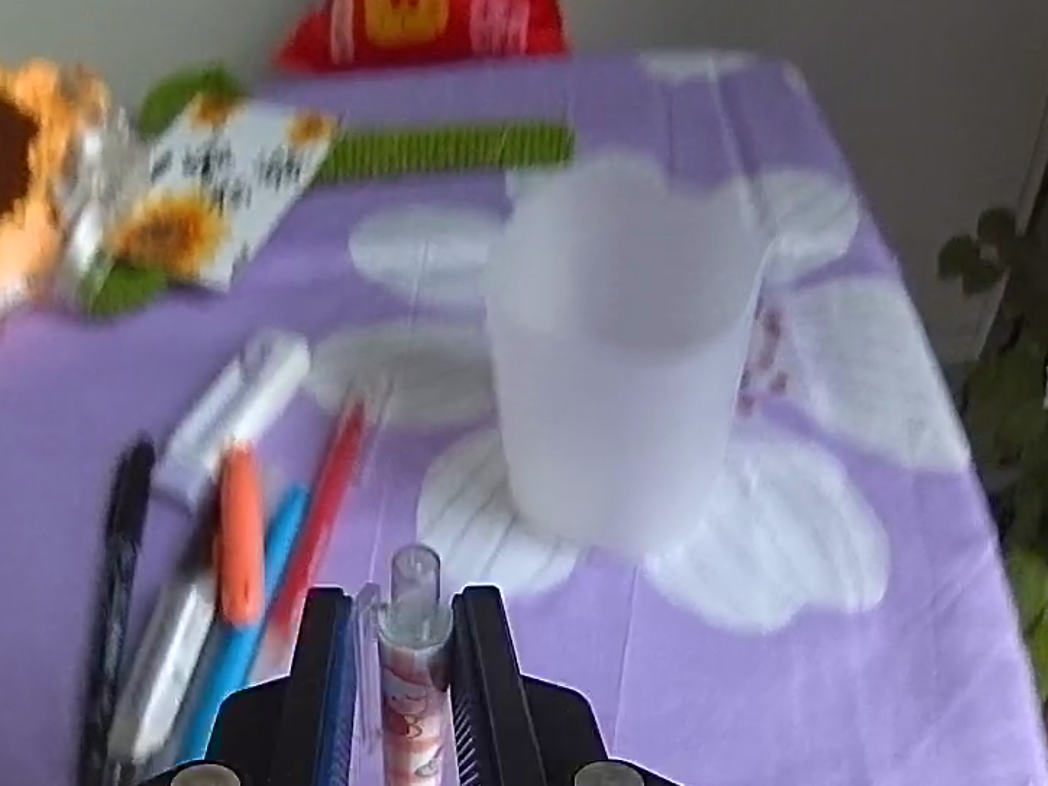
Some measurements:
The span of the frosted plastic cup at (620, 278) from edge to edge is 6.5 centimetres.
